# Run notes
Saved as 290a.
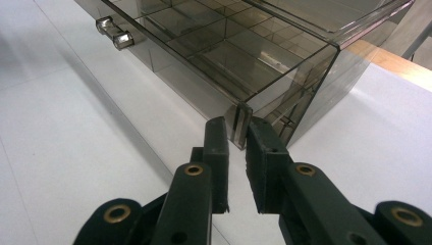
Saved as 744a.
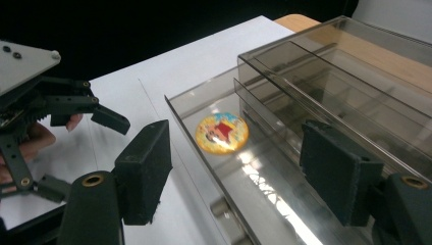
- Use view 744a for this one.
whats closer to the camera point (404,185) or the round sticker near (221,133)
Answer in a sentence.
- Depth-wise, of point (404,185) and the round sticker near (221,133), the nearer is point (404,185).
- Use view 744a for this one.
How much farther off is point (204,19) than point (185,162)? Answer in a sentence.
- Measured from the camera, point (204,19) sits behind point (185,162) by 61.1 cm.
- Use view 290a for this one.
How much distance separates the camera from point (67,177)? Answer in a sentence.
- Along the camera's viewing axis, point (67,177) is 16.6 cm out.
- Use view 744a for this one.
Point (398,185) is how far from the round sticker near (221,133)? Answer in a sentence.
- The actual distance between the round sticker near (221,133) and point (398,185) is close to 12.9 cm.
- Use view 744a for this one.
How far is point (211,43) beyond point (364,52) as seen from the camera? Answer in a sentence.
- From the viewpoint, point (211,43) is farther than point (364,52) by approximately 19.9 cm.
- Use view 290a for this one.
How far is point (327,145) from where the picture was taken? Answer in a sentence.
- The photo places point (327,145) at a depth of 20.1 cm.
